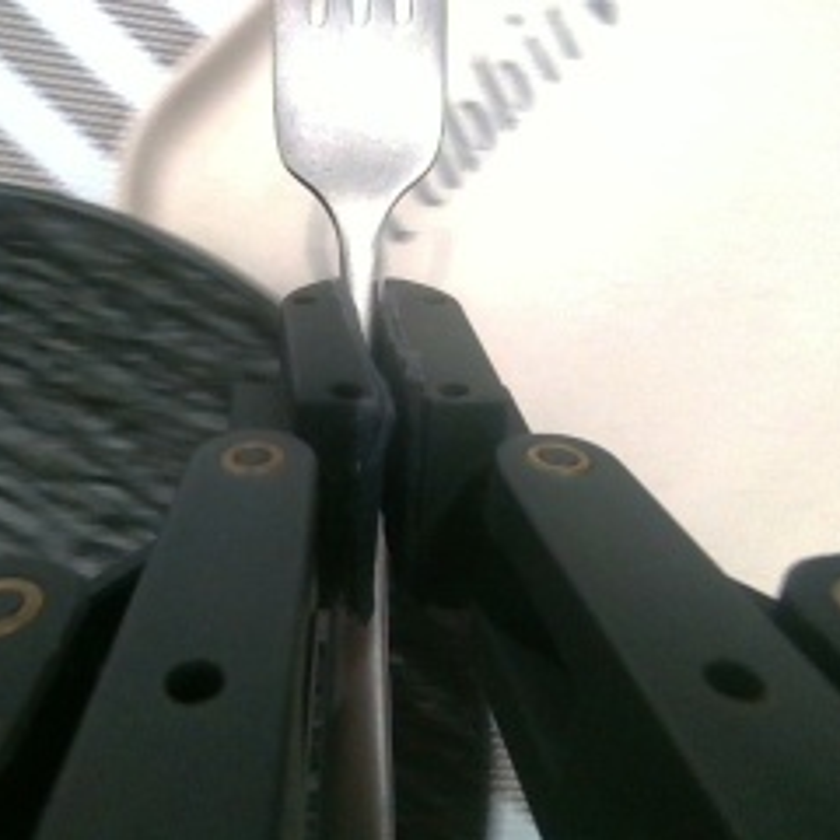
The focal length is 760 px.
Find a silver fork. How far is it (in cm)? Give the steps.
Pixel: (358, 57)
Opposite edges: (288, 169), (425, 169)
Span in pixels = 425 − 288 = 137 px
Actual span ≈ 1.9 cm
Distance from the camera = focal length × actual span / span in pixels = 760 × 1.9 / 137 = 10.5 cm
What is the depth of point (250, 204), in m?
0.163
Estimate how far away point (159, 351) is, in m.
0.142
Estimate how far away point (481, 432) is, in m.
0.085
